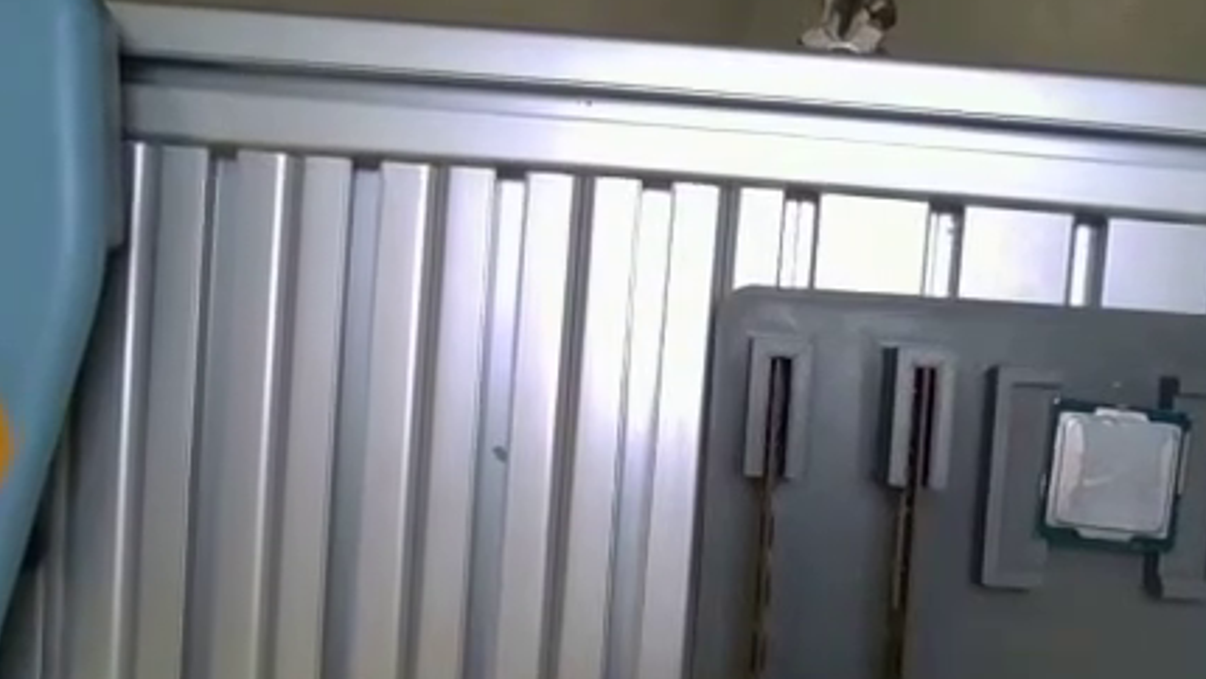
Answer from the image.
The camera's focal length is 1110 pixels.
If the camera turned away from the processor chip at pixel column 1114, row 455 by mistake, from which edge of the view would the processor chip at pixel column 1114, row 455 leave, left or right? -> right
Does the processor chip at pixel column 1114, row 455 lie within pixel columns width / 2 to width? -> yes
